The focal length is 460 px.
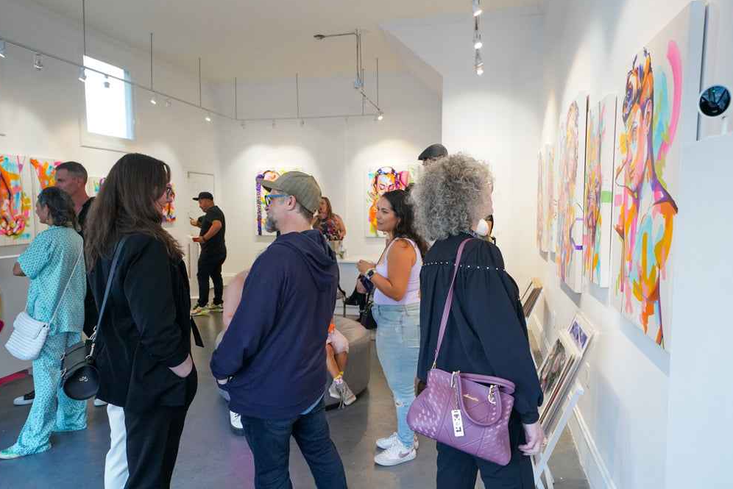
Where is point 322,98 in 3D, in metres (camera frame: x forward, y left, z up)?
(8.85, 0.84, 2.79)

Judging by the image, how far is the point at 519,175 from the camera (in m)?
5.70

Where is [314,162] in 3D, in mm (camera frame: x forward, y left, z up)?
(8975, 1008, 1601)

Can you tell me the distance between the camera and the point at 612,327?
234cm

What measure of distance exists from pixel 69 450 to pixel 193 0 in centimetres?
477

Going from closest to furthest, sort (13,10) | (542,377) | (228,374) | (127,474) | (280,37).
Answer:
(228,374), (127,474), (542,377), (13,10), (280,37)

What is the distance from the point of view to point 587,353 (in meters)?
2.26

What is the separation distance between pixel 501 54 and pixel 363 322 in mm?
4191

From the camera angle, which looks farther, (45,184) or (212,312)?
(212,312)

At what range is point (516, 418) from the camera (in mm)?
1546

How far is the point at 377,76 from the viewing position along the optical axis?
8372 millimetres

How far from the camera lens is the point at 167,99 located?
6.71 meters

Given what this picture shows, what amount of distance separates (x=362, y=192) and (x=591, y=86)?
19.7ft

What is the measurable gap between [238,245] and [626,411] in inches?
323

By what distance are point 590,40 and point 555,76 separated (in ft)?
5.21

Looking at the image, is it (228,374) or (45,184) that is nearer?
(228,374)

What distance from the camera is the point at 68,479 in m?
2.83

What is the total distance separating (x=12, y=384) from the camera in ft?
14.5

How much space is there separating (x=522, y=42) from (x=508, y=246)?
8.16 feet

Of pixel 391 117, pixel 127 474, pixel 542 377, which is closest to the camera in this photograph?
pixel 127 474

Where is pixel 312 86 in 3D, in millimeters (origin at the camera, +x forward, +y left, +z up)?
(8856, 1036, 3031)

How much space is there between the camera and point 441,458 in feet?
5.62

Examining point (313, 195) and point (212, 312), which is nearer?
point (313, 195)
